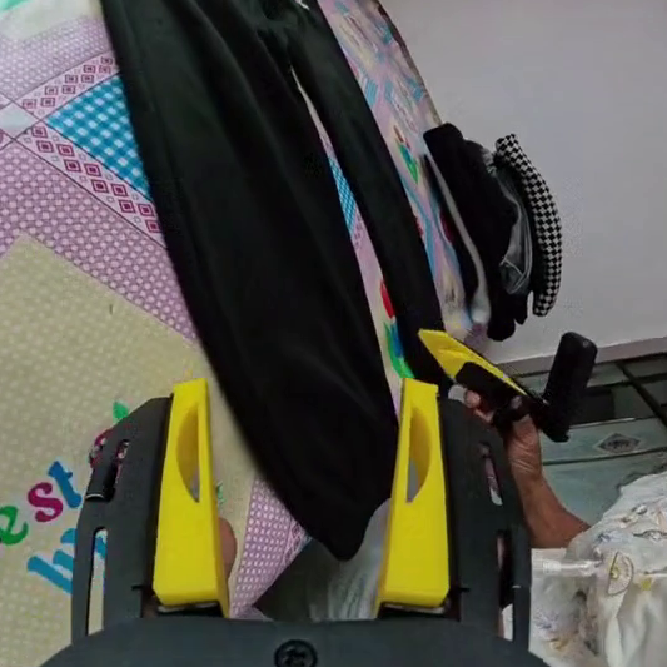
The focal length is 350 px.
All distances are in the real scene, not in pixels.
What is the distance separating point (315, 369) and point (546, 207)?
88.6cm

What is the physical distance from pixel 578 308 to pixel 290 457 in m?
1.419

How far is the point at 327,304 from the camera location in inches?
11.02

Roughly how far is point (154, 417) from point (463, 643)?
3.70 inches

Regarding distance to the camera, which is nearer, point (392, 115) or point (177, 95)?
point (177, 95)

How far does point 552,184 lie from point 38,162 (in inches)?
58.66

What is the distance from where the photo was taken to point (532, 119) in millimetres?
1116

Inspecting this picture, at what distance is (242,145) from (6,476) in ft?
0.791

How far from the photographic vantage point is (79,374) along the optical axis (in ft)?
0.402

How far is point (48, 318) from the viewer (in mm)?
116

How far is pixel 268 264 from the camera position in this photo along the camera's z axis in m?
0.232

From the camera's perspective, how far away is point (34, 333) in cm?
11.0

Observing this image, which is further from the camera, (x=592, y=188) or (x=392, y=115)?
(x=592, y=188)

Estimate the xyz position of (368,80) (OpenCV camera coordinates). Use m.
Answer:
(0.086, -0.577, 0.701)

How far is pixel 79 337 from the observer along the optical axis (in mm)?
126

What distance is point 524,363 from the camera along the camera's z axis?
136.3 cm

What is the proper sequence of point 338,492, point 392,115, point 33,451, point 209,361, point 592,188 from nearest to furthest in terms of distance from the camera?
point 33,451, point 209,361, point 338,492, point 392,115, point 592,188

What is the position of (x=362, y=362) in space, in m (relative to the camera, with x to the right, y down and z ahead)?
(0.025, 0.025, 0.309)

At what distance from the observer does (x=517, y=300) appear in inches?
37.07

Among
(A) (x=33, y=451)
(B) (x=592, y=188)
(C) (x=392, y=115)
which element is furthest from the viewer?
(B) (x=592, y=188)

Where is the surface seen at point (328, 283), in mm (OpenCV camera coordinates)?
(-4, -40, 279)

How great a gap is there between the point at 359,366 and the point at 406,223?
0.278 meters

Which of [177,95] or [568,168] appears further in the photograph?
[568,168]
